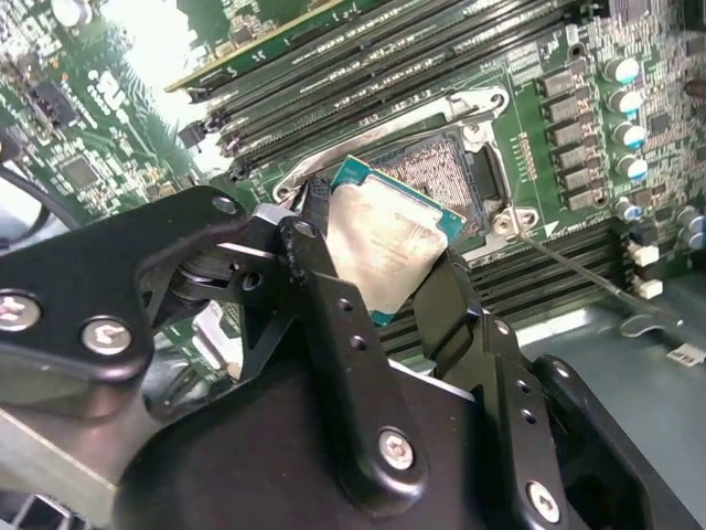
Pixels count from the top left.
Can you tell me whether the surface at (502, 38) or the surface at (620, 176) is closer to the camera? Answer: the surface at (502, 38)
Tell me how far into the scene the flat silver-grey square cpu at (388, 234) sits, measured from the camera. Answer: 5.6 inches
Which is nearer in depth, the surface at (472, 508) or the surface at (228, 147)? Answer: the surface at (472, 508)
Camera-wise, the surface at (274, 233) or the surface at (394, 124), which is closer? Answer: the surface at (274, 233)
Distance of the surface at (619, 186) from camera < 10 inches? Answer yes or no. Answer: yes
